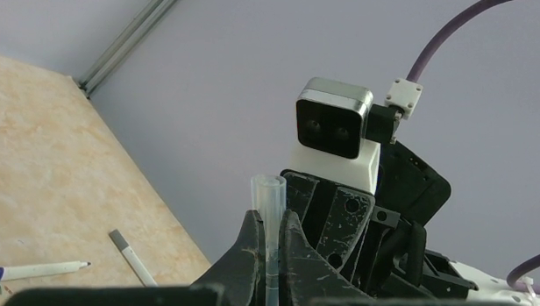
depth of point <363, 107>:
21.7 cm
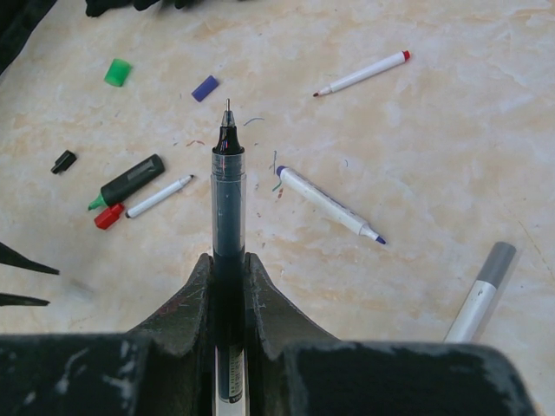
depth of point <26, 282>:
40.8 cm
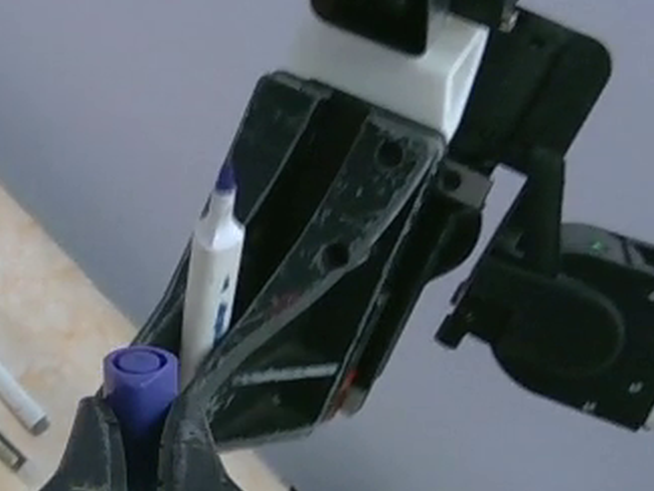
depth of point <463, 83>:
28.2 cm
